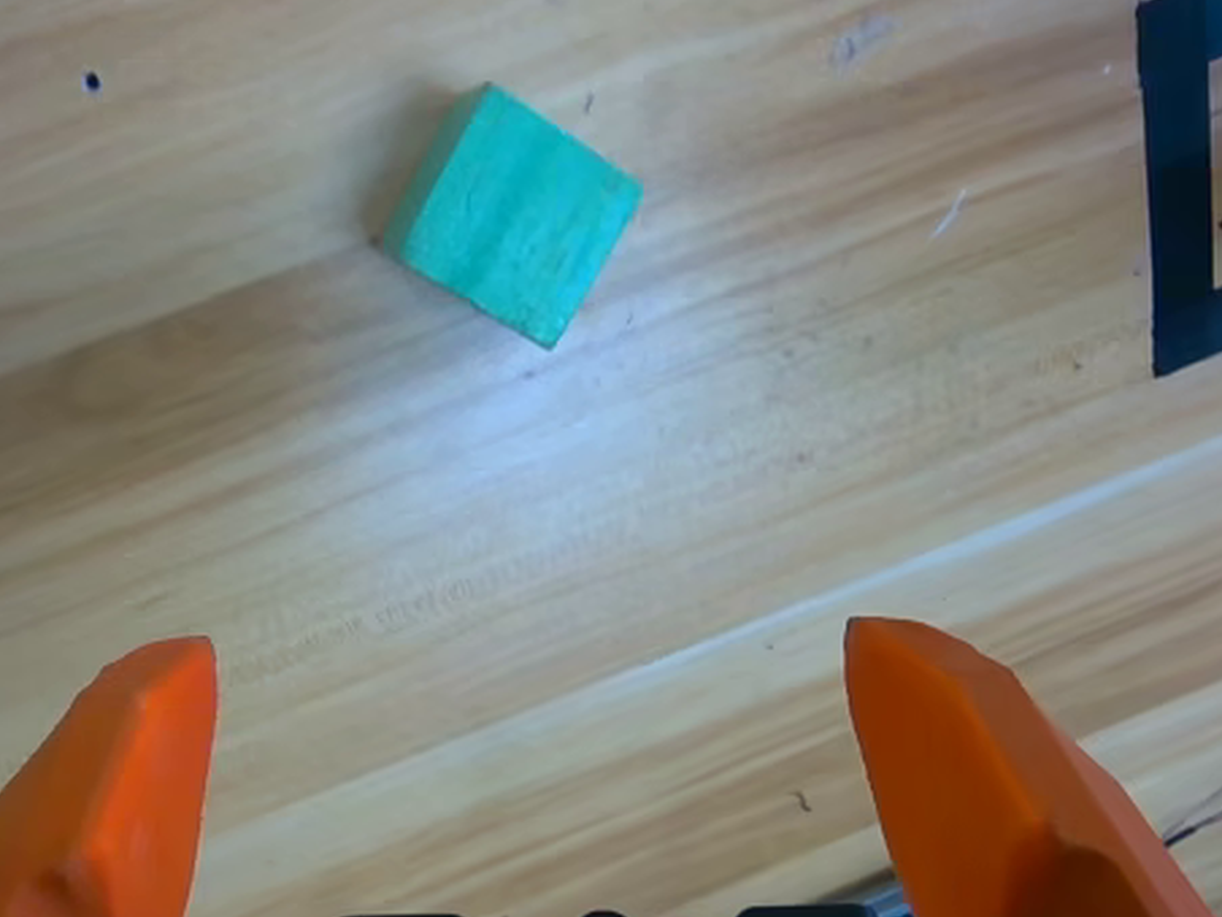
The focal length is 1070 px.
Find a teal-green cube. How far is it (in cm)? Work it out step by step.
Position in the image: (515, 209)
Opposite edges: (463, 296), (561, 131)
Apparent size = sqrt((561 - 463)^2 + (296 - 131)^2) = 192 px
Physical size: about 3.9 cm
Depth = focal length * physical size / apparent size = 1070 * 3.9 / 192 = 21.7 cm
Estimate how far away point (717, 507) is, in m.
0.30
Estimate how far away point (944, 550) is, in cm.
32.4
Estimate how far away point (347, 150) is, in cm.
25.0
